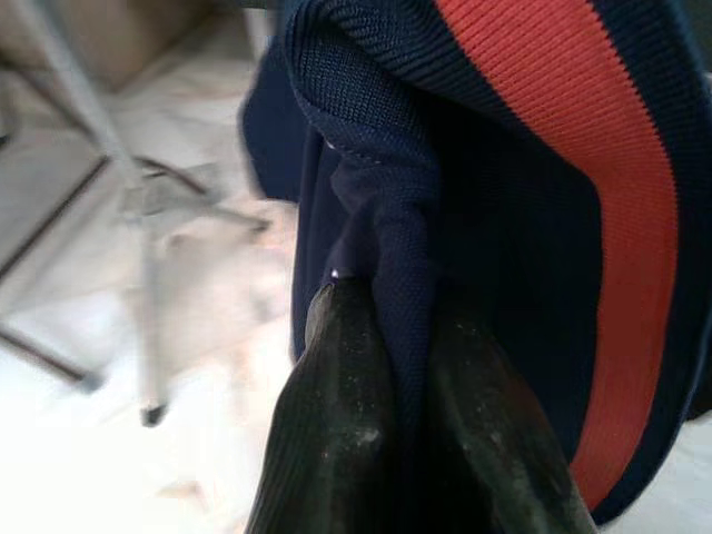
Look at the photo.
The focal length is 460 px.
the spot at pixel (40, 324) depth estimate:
32.2 inches
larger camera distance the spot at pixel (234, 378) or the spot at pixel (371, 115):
the spot at pixel (234, 378)
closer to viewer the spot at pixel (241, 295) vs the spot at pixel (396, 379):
the spot at pixel (396, 379)
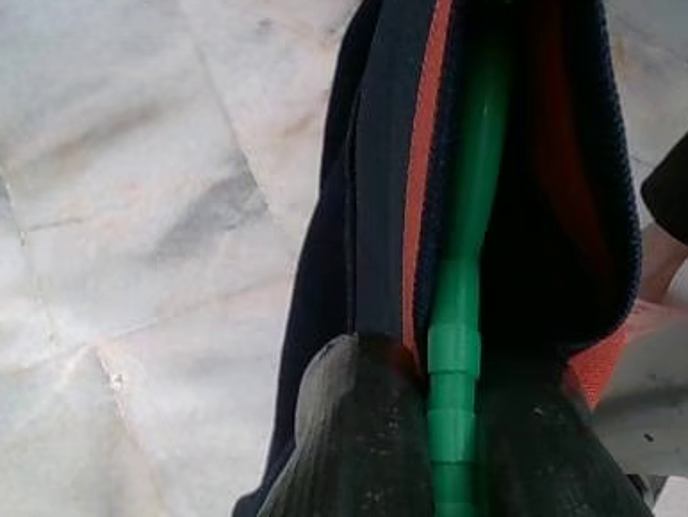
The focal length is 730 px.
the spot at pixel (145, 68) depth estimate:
44.1 inches
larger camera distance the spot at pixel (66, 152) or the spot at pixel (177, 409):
the spot at pixel (66, 152)
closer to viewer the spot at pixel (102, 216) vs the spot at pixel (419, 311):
the spot at pixel (419, 311)
